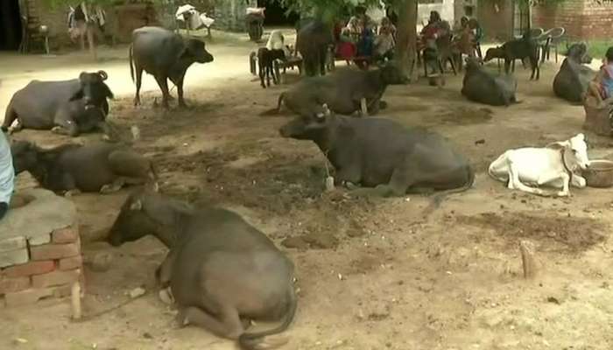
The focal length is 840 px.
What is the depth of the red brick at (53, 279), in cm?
549.2
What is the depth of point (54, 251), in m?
5.410
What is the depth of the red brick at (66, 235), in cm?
540.6
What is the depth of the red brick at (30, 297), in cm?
546.9
